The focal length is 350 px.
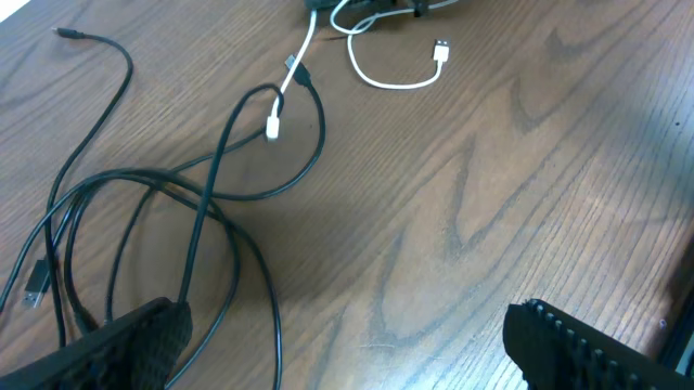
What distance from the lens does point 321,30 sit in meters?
0.382

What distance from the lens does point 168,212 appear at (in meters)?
0.322

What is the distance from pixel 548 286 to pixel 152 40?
469mm

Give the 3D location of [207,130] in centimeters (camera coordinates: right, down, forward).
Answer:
(-14.1, -6.5, 34.8)

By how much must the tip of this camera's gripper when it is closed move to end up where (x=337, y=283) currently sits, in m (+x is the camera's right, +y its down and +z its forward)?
(-0.009, 0.039, 0.196)

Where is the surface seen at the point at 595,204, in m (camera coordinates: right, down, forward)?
(0.212, 0.007, 0.300)

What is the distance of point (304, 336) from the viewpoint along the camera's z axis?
27.9 centimetres

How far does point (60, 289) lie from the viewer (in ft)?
0.995

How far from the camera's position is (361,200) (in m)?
0.314

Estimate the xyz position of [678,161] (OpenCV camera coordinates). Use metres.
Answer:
(0.290, -0.030, 0.308)

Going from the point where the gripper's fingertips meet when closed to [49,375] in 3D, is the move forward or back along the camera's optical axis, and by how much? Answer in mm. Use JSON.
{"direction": "back", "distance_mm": 37}

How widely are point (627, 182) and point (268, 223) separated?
12.46 inches

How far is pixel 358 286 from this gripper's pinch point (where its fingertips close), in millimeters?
198

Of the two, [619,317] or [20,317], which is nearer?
[619,317]

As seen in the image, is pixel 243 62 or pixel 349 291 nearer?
pixel 349 291

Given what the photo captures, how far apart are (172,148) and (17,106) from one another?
19.1 centimetres

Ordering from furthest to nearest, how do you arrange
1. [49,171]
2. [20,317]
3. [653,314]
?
[49,171] → [20,317] → [653,314]

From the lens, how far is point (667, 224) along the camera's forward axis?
290 millimetres

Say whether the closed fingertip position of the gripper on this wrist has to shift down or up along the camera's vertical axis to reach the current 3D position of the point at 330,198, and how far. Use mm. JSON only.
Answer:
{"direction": "up", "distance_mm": 31}

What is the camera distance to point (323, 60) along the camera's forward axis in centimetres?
36.9

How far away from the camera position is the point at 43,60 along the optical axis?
394 millimetres

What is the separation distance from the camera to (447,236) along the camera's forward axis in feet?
0.979

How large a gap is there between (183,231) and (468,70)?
31.4cm

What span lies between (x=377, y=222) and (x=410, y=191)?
0.041 m

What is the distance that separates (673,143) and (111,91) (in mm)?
554

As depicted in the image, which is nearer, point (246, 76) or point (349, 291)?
point (349, 291)

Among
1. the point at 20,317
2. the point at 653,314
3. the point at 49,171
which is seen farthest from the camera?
the point at 49,171
